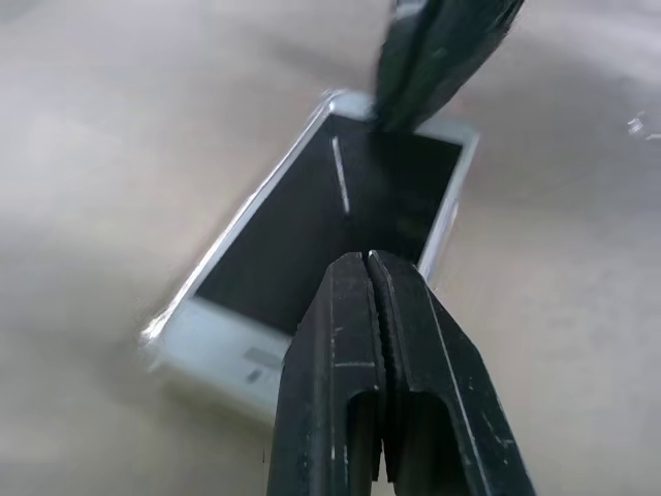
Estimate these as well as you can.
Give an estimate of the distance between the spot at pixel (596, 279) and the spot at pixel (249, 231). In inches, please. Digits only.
4.3
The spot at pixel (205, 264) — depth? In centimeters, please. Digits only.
11.5
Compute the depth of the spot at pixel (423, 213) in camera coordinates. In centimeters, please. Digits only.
12.7
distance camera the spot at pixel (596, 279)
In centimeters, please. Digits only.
12.7
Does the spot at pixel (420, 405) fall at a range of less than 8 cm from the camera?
Yes.
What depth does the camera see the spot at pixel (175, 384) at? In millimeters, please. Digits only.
98
